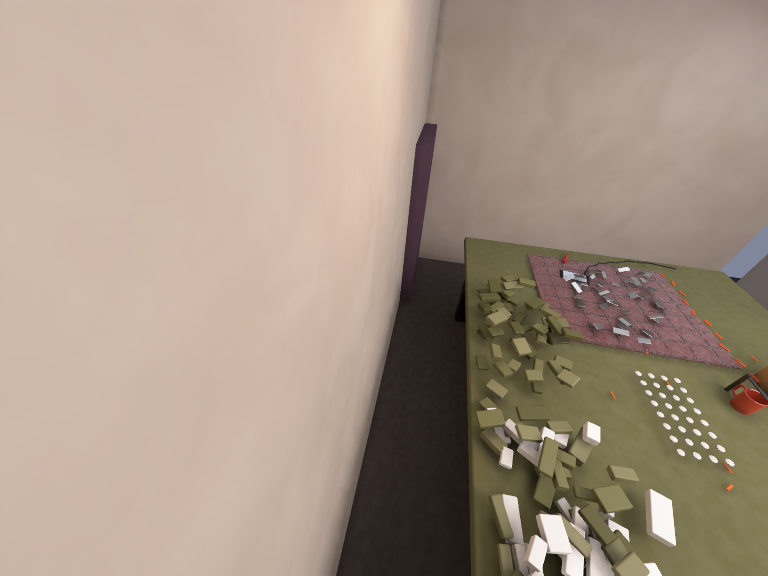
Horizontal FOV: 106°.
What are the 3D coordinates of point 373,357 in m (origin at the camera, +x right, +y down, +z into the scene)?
(-0.051, 0.336, 1.398)

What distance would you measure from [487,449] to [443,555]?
2.526 feet

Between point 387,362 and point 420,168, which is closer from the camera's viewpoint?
point 420,168

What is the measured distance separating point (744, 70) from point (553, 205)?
4.149ft

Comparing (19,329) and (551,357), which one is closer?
(19,329)

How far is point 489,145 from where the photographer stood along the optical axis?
7.880 ft

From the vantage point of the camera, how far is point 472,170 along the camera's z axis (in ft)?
8.37

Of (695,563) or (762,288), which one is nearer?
(695,563)

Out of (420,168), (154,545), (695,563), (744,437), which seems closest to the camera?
(154,545)

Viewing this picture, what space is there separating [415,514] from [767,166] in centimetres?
343.8

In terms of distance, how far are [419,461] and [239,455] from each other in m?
1.63

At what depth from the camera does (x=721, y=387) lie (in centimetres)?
128.3

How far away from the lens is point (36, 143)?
0.12 meters

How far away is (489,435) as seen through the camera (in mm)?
1031

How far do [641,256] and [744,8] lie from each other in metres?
1.74

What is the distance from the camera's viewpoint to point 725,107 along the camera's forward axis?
1.98 meters

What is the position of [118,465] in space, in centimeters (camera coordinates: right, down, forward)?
(-16.5, 11.0, 17.9)

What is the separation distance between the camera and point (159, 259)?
184 millimetres

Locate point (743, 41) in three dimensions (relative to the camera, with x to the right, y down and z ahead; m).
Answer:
(2.206, -1.512, 1.773)

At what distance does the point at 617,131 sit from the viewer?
2.18 m

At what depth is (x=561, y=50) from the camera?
1.96 meters

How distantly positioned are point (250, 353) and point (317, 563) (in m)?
0.92

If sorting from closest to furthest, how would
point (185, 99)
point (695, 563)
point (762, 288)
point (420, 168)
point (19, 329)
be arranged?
1. point (19, 329)
2. point (185, 99)
3. point (695, 563)
4. point (420, 168)
5. point (762, 288)
